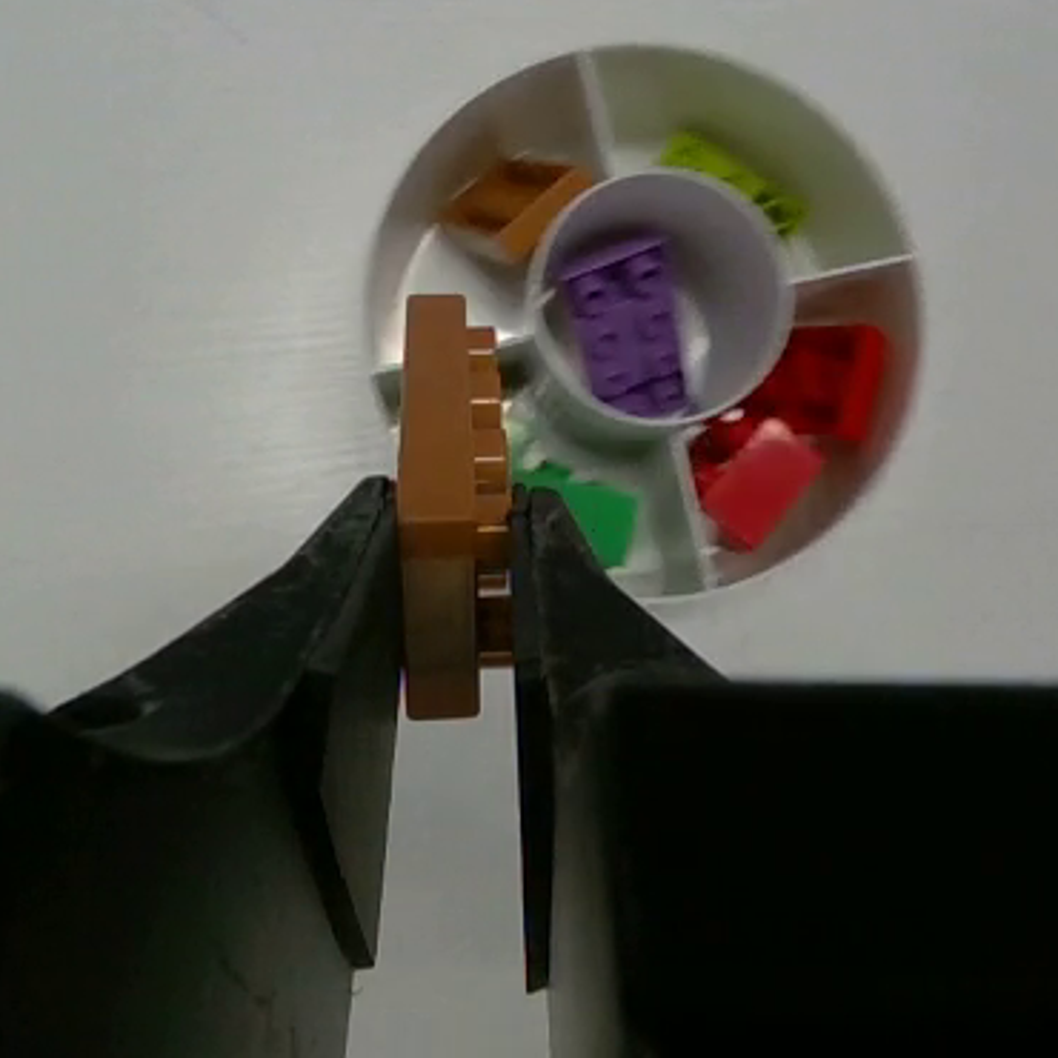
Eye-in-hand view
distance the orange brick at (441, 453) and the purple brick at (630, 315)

Approx. 187 mm.

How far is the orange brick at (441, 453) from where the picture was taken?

Approx. 141 mm.

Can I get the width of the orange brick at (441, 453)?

Approx. 14 mm.

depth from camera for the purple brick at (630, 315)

Approx. 320 mm.

